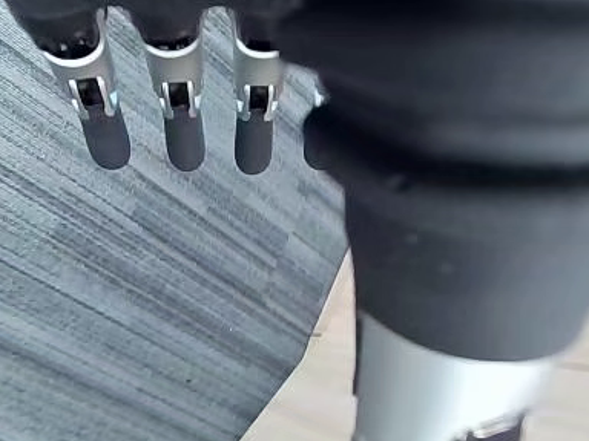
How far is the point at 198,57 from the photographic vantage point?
0.149 m

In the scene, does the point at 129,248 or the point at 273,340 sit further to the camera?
the point at 273,340

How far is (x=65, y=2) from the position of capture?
7.3cm

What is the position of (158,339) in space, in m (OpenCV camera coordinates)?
(-0.191, 0.169, 0.632)

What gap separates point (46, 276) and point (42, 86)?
248 mm

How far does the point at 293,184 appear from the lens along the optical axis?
32.09 inches

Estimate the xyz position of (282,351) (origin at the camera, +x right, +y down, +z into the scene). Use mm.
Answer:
(-19, 217, 759)

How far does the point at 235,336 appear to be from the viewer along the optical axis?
70.8cm

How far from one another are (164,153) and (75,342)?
29.4 centimetres

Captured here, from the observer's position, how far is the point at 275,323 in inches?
29.73

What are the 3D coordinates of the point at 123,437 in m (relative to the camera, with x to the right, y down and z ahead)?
(-0.228, 0.291, 0.586)

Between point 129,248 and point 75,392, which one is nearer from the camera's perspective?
point 75,392

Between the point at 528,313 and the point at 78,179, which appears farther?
the point at 78,179

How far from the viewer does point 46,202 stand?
56.4cm

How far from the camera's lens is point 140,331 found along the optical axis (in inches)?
24.31

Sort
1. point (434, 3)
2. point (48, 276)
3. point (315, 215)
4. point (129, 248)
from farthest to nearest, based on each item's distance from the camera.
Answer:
point (315, 215), point (129, 248), point (48, 276), point (434, 3)

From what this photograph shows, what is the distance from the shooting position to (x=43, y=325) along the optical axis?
0.543 m

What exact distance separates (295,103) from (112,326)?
0.492 metres

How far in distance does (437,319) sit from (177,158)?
149 mm

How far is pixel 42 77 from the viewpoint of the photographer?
23.01 inches

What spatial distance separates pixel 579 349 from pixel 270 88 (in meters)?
0.448

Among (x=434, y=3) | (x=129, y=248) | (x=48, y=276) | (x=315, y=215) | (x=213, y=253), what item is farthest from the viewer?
(x=315, y=215)

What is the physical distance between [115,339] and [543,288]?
0.627 metres
